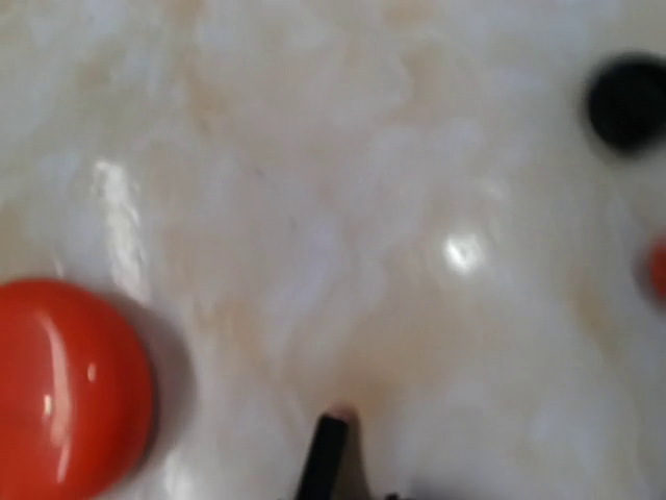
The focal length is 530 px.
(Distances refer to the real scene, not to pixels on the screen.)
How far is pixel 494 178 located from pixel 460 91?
21mm

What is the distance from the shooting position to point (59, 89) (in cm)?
12.2

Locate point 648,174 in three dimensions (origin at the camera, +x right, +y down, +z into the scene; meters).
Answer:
(0.068, -0.016, 0.101)

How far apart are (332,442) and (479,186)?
0.06 metres

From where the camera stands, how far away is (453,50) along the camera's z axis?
11.1cm

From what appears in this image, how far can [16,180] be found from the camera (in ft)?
0.39

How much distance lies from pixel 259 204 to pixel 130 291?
3.3cm

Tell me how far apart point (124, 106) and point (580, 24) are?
0.11 metres

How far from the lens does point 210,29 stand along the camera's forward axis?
0.12m

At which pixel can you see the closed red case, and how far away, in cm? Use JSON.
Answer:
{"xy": [62, 391], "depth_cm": 8.9}

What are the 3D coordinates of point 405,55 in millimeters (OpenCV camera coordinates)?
(17, -43, 112)

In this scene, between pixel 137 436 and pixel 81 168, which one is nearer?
pixel 137 436

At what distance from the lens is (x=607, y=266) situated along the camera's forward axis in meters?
0.10

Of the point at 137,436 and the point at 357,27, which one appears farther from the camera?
the point at 357,27

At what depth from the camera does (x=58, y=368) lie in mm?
90

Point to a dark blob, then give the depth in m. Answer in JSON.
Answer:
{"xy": [628, 101], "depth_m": 0.100}

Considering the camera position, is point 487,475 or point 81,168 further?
point 81,168

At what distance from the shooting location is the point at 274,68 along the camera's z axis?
115 millimetres

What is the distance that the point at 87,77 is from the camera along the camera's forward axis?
0.398 feet
